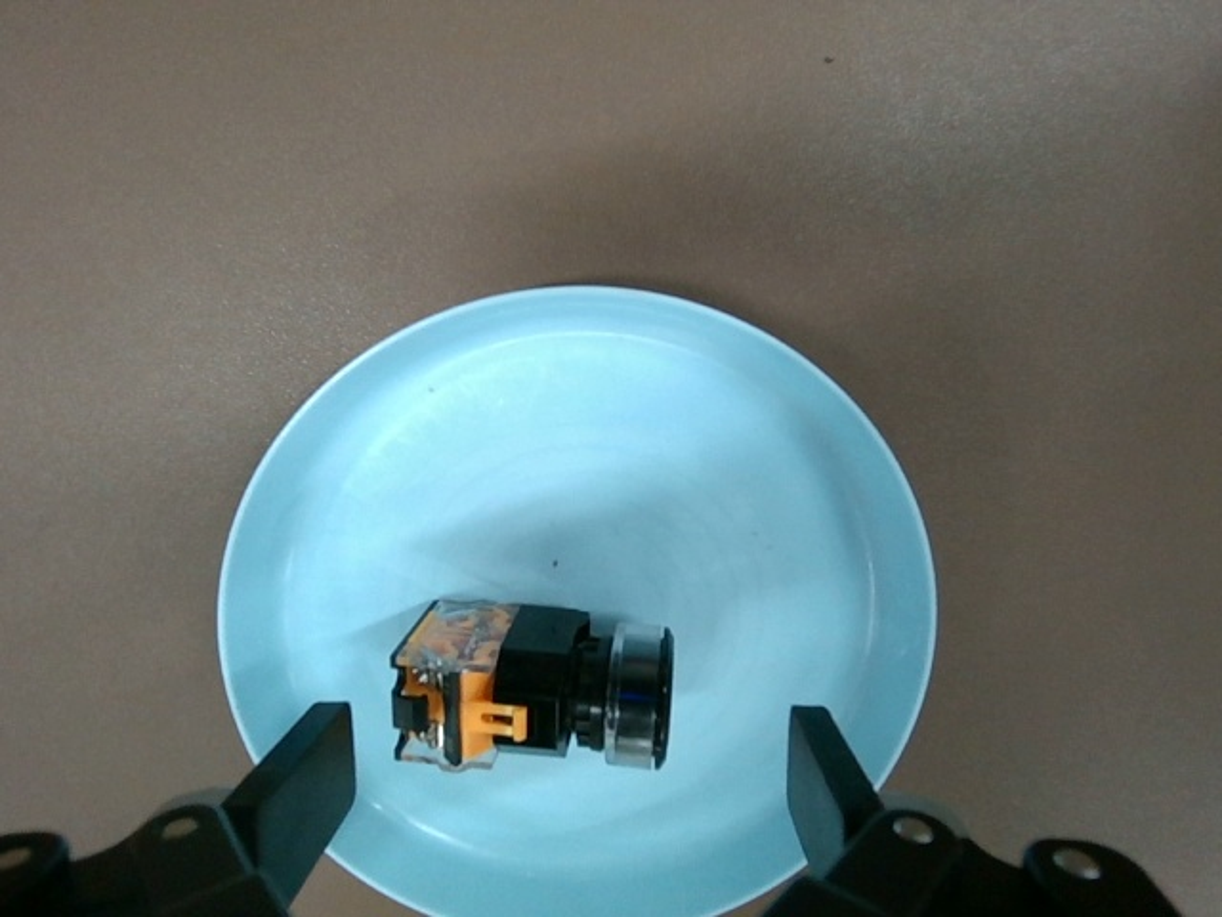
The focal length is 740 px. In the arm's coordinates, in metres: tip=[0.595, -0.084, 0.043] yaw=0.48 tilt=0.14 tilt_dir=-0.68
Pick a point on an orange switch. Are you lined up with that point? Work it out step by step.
Orange switch: pixel (531, 681)
Where the gripper would land: (570, 723)
Error right in the image ≈ -0.008 m
Error up in the image ≈ 0.010 m
Image right, in the arm's axes = (cos(yaw), sin(yaw)) = (cos(0.48), sin(0.48)) = (0.887, 0.462)
Image up, in the arm's axes = (-sin(yaw), cos(yaw)) = (-0.462, 0.887)
Move = error right · image right + error up · image up = -0.008 · (0.887, 0.462) + 0.010 · (-0.462, 0.887) = (-0.012, 0.005) m
New position = tip + move = (0.595, -0.084) + (-0.012, 0.005) = (0.583, -0.079) m
Distance to move = √((-0.012)² + 0.005²) = 0.013 m
Lined up (within 0.02 m)? 0.013 < 0.02, so yes
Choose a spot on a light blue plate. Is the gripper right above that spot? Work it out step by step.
Light blue plate: pixel (573, 440)
Where the gripper would land: (570, 723)
Error right in the image ≈ 0.003 m
Error up in the image ≈ 0.062 m
Image right, in the arm's axes = (cos(yaw), sin(yaw)) = (cos(0.48), sin(0.48)) = (0.887, 0.462)
Image up, in the arm's axes = (-sin(yaw), cos(yaw)) = (-0.462, 0.887)
Move = error right · image right + error up · image up = 0.003 · (0.887, 0.462) + 0.062 · (-0.462, 0.887) = (-0.026, 0.056) m
New position = tip + move = (0.595, -0.084) + (-0.026, 0.056) = (0.569, -0.028) m
Distance to move = √((-0.026)² + 0.056²) = 0.062 m
Lined up (within 0.02 m)? 0.062 ≥ 0.02, so no
